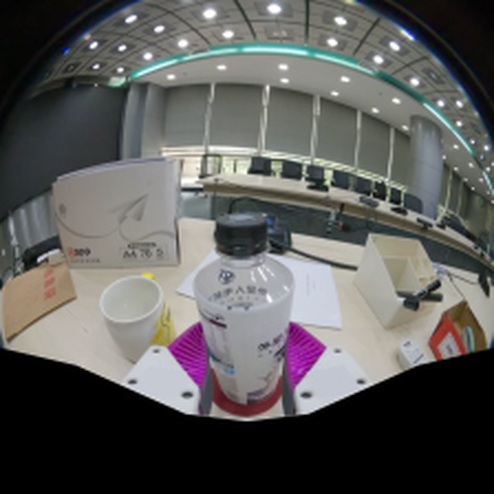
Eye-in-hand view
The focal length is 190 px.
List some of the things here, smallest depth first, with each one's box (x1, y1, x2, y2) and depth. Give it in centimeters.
1. white mug: [99, 276, 165, 362], 21.6 cm
2. white cardboard box: [53, 157, 181, 269], 30.6 cm
3. beige desk organizer: [355, 234, 437, 329], 31.6 cm
4. white paper sheet: [176, 251, 342, 329], 33.2 cm
5. black office chair: [331, 170, 351, 190], 403.6 cm
6. black office chair: [247, 157, 273, 176], 422.3 cm
7. black office chair: [280, 161, 302, 181], 422.6 cm
8. black office chair: [355, 176, 370, 196], 424.6 cm
9. black office chair: [388, 187, 401, 205], 431.6 cm
10. black office chair: [304, 165, 329, 192], 436.3 cm
11. black office chair: [373, 181, 386, 201], 436.9 cm

